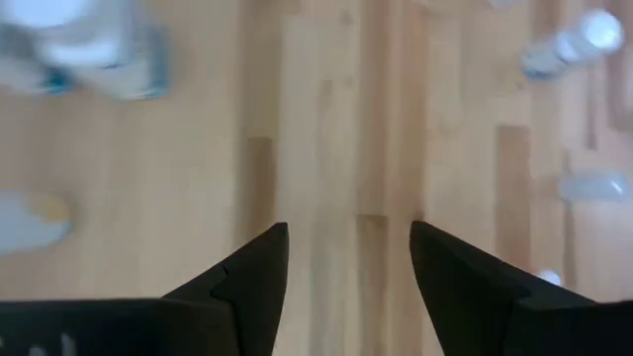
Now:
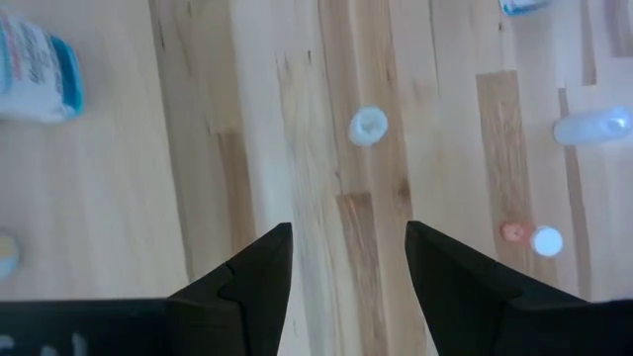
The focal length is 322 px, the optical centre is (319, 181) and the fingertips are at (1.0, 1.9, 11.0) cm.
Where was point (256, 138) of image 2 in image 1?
[289, 150]
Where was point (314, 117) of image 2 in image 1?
[345, 138]
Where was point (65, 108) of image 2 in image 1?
[149, 89]
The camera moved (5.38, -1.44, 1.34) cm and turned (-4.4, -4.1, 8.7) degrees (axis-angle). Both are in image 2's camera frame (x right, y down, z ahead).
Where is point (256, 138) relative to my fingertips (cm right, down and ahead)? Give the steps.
Match in image 1: (289, 150)
Lens distortion: small
Corrected for the turn = (289, 150) rotated by (4.4, 4.1, -8.7) degrees = (306, 128)
Parallax in x = 306 − 256 = 50 px
Pixels from centre = 306 − 319 = -13 px
Depth = (focal length × move right − pixels from centre × move ahead) / parallax = (322 × 5.38 − (-13) × 1.34) / 50 = (1732.36 − (-17.42)) / 50 = 1749.78 / 50 = 35.0 cm
Right of the camera = (x − centre x) × depth / focal length = (256 − 319) × 35.0 / 322 = -6.8 cm
Down from the camera = (y − centre y) × depth / focal length = (138 − 181) × 35.0 / 322 = -4.7 cm
Offset = (right, down, depth) − fingertips = (-6.8, -4.7, 35.0) − (1.0, 1.9, 11.0) = (-7.8, -6.6, 24.0) cm
Would the fingertips close on that exact spot? no
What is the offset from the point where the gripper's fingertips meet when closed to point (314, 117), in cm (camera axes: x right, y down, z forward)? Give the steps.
Match in image 1: (345, 138)
Lens distortion: small
Corrected for the turn = (345, 138) rotated by (4.4, 4.1, -8.7) degrees = (360, 107)
Parallax in x = 360 − 314 = 46 px
Pixels from centre = 360 − 319 = 41 px
Depth = (focal length × move right − pixels from centre × move ahead) / parallax = (322 × 5.38 − 41 × 1.34) / 46 = (1732.36 − 54.94) / 46 = 1677.42 / 46 = 36.5 cm
Right of the camera = (x − centre x) × depth / focal length = (314 − 319) × 36.5 / 322 = -0.6 cm
Down from the camera = (y − centre y) × depth / focal length = (117 − 181) × 36.5 / 322 = -7.3 cm
Offset = (right, down, depth) − fingertips = (-0.6, -7.3, 36.5) − (1.0, 1.9, 11.0) = (-1.6, -9.2, 25.5) cm
Would the fingertips close on that exact spot? no
